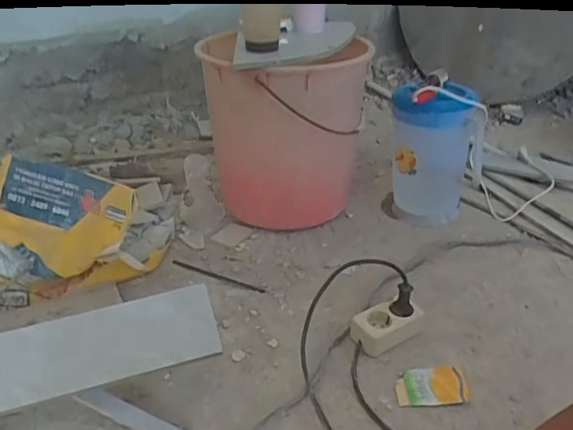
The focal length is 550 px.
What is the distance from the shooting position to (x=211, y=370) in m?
0.775

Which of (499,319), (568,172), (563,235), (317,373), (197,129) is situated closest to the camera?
(317,373)

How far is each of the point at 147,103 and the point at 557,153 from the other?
3.543ft

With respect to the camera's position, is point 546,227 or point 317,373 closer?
point 317,373

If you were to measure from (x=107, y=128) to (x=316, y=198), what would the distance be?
664 mm

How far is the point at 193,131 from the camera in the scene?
1518 millimetres

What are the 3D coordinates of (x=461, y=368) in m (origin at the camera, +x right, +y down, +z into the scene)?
(0.250, 0.218, 0.776)

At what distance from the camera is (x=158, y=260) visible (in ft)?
3.237

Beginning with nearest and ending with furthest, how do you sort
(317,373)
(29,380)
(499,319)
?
(29,380)
(317,373)
(499,319)

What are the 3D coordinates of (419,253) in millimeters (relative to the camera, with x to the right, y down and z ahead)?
(241, 69, 989)

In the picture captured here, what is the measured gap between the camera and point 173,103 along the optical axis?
5.228 ft

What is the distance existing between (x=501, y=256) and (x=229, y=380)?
0.532 metres

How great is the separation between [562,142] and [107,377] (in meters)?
1.189

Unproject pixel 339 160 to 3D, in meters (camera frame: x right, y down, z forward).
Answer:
(0.108, -0.111, 1.108)

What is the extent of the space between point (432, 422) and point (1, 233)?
29.04 inches

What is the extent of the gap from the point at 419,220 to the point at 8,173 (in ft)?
2.457

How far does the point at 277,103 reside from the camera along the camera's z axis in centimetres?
91.9

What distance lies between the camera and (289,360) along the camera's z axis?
793mm

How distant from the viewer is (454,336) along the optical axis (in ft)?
2.715

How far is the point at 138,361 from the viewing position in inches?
26.19

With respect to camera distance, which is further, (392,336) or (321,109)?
(321,109)

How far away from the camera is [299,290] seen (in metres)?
0.919
